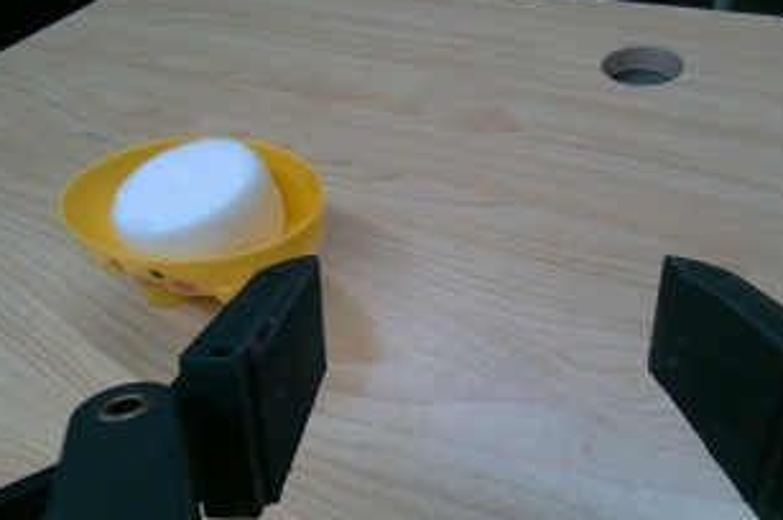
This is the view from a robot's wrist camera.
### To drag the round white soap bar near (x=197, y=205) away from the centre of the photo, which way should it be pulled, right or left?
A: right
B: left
B

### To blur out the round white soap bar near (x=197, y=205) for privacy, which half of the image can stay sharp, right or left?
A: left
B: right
B

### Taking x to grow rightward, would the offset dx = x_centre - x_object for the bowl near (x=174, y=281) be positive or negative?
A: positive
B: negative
A

